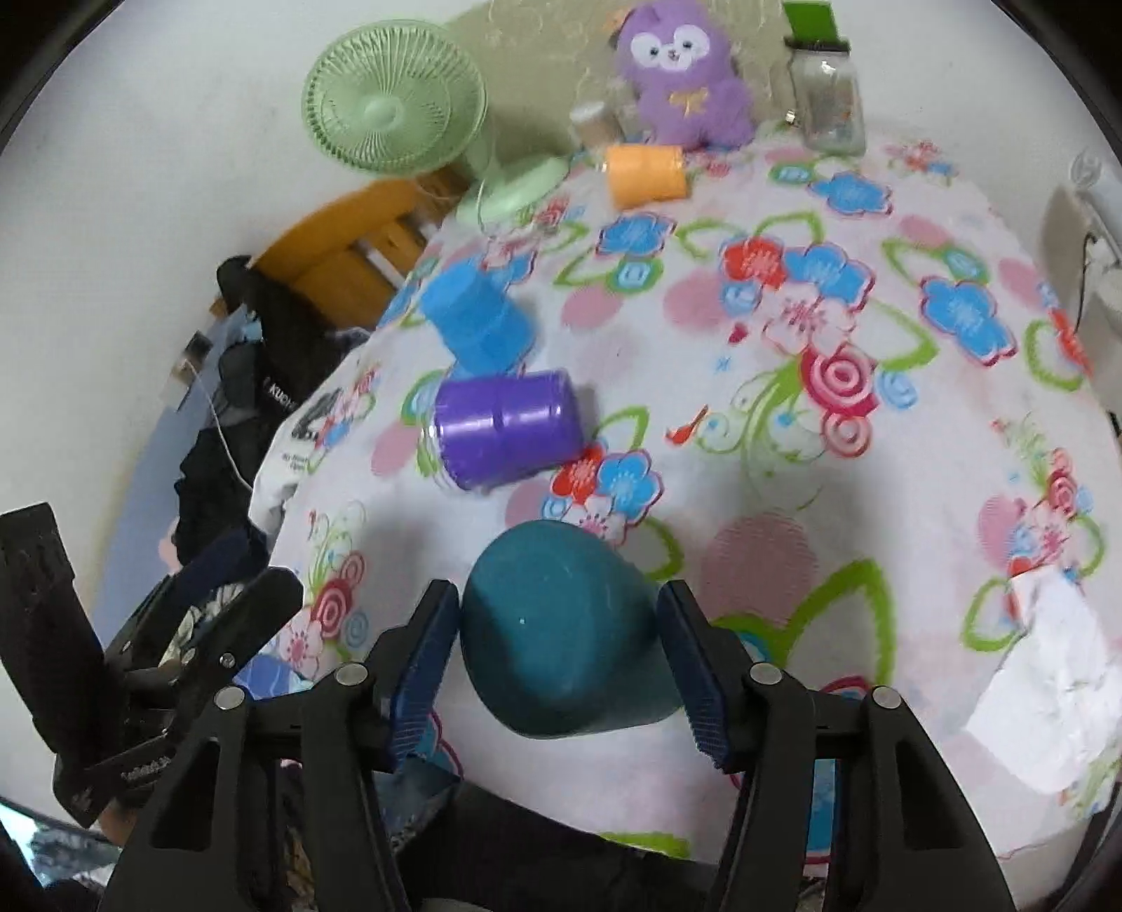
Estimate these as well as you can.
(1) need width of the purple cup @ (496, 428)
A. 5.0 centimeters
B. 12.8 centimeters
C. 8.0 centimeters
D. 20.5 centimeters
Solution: C
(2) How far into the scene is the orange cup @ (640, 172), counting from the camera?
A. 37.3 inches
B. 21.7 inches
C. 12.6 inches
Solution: C
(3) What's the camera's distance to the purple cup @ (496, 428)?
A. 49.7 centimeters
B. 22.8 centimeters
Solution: B
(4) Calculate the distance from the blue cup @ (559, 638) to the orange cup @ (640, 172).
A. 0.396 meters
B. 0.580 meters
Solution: A
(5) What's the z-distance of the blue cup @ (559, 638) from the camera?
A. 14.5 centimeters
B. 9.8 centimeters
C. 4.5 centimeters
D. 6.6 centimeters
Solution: B
